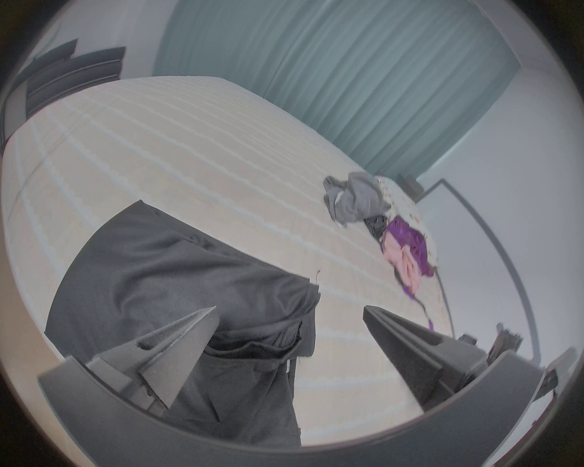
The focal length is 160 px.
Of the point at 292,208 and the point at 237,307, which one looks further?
the point at 292,208

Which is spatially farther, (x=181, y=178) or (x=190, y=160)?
(x=190, y=160)

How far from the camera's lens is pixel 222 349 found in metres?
0.132

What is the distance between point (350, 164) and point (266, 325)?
1.051m

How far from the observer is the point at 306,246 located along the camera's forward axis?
302mm

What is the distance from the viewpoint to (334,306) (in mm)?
258

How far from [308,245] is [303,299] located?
0.115 metres

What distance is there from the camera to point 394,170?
4.609ft

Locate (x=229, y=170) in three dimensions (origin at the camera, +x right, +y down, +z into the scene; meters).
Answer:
(-0.132, -0.134, 0.304)

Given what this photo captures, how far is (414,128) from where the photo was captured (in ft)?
3.417

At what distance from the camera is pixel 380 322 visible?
7.0 cm

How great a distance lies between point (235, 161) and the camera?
330 mm

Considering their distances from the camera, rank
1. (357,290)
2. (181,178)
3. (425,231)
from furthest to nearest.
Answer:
(425,231) → (357,290) → (181,178)

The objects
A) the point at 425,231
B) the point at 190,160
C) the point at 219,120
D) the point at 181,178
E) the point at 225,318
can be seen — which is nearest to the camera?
the point at 225,318

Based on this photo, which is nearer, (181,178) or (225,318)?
(225,318)

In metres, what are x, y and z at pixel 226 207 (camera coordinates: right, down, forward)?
(-0.109, -0.044, 0.251)

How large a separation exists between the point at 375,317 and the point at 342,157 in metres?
1.076

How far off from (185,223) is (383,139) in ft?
5.494

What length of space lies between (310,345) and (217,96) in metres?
0.938

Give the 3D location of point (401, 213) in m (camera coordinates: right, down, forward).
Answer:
(0.609, -0.112, 0.765)

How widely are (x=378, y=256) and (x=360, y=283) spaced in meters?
0.167

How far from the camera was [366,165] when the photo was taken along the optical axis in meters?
1.436

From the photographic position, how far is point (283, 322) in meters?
0.184
